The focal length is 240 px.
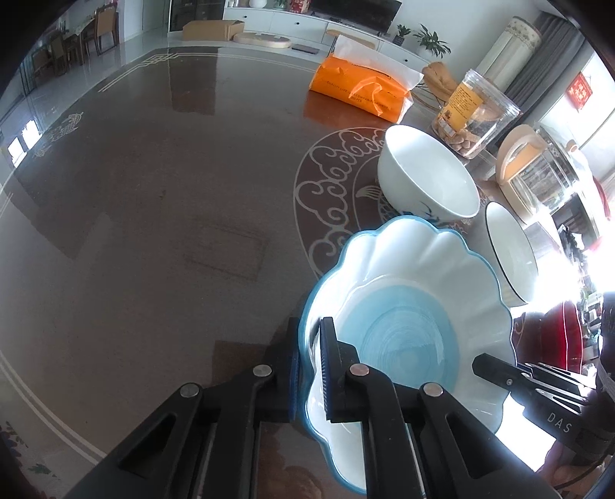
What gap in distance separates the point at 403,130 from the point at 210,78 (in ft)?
0.930

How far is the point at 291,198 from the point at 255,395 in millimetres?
155

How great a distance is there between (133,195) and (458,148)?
0.465 meters

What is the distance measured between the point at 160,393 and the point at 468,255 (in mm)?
235

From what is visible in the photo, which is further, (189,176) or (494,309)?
(189,176)

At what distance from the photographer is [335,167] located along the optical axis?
0.219 m

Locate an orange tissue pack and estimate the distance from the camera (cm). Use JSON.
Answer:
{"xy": [361, 90], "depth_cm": 26.2}

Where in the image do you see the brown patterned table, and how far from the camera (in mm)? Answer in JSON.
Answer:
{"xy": [154, 230], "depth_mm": 147}

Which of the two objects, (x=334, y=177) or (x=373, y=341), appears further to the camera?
(x=334, y=177)

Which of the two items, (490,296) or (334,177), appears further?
(334,177)

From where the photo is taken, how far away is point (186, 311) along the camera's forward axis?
5.27 inches

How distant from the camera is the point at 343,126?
10.06 inches

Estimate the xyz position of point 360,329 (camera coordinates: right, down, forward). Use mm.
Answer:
(32, 42, 147)

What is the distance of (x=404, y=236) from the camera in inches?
5.76

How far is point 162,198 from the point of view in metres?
0.158

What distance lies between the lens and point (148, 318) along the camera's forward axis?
0.124 metres

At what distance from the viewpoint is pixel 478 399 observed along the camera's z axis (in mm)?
123

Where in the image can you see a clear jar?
(473, 111)

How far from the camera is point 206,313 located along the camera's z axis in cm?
13.7

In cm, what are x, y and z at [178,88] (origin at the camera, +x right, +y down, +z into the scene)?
(-18.6, -24.7, 22.3)

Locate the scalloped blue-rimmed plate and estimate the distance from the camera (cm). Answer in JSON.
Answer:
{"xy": [404, 330], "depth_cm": 15.6}
